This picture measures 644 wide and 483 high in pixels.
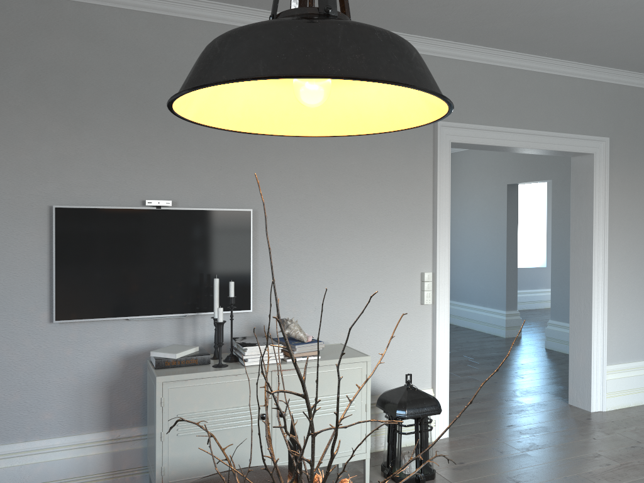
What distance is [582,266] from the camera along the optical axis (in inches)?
179

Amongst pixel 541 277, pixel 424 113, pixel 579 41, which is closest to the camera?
pixel 424 113

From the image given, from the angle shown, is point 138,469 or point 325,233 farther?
point 325,233

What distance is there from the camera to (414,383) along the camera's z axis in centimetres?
381

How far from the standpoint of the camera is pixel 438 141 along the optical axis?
3809 mm

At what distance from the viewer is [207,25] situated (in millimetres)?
3214

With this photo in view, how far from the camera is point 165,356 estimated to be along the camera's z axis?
2.81 m

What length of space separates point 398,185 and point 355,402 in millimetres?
1466

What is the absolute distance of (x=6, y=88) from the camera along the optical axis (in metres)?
2.82

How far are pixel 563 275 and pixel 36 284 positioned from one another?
5.78 meters

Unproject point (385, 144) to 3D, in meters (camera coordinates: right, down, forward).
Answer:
(0.42, -0.62, 3.70)

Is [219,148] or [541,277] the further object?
[541,277]

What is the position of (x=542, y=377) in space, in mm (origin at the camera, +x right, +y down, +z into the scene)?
(2177, 1381, 5509)

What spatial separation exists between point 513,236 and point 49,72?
20.5ft

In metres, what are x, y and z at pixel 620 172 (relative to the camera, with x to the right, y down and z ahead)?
(2.45, -0.54, 4.58)

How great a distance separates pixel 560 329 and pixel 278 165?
4784mm

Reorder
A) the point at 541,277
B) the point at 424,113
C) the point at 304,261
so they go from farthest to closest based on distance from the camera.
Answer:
1. the point at 541,277
2. the point at 304,261
3. the point at 424,113

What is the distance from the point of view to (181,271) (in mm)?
3138

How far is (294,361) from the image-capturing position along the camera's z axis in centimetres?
97

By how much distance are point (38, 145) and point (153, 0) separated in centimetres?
100

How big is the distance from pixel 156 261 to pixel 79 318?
1.60 feet

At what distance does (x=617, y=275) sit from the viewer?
4.58 m

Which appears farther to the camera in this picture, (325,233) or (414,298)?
(414,298)
